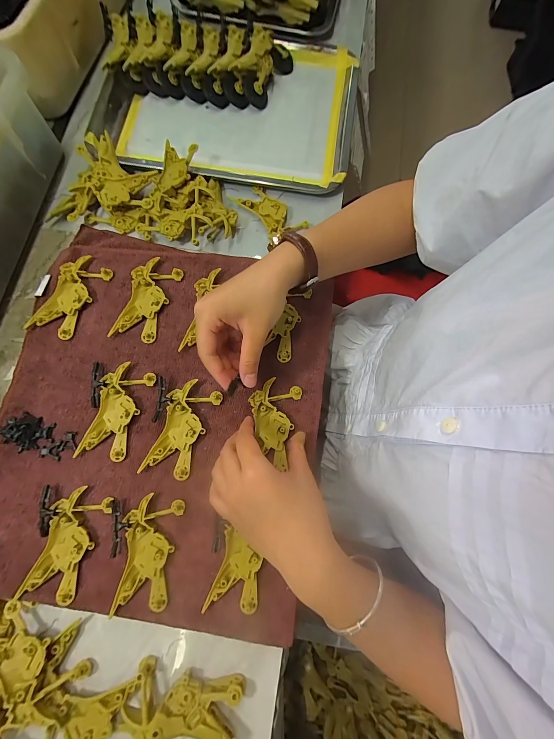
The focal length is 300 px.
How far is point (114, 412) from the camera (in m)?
0.310
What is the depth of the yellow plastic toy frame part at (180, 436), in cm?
31.4
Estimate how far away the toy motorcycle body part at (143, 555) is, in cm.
28.6
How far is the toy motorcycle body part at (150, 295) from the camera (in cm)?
34.6
